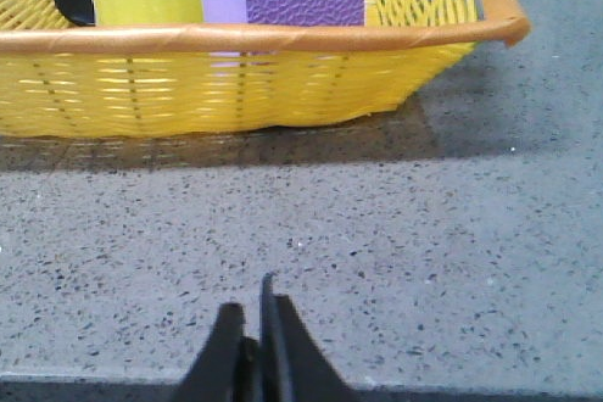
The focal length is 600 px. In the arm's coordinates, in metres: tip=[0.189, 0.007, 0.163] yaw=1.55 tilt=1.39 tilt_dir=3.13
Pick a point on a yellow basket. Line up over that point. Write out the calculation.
Yellow basket: at (166, 88)
Where the gripper would land: below the picture
Error right in the picture ≈ -0.039 m
Error up in the picture ≈ 0.162 m
Picture right, in the arm's axes = (cos(yaw), sin(yaw)) = (cos(1.55), sin(1.55)) = (0.021, 1.000)
Picture up, in the arm's axes = (-sin(yaw), cos(yaw)) = (-1.000, 0.021)
Move = error right × picture right + error up × picture up = -0.039 × (0.021, 1.000) + 0.162 × (-1.000, 0.021) = (-0.163, -0.036) m
Goal = tip + move = (0.189, 0.007) + (-0.163, -0.036) = (0.026, -0.029) m
Length of the move = √((-0.163)² + (-0.036)²) = 0.167 m
Lined up already (within 0.02 m)? 0.167 ≥ 0.02, so no
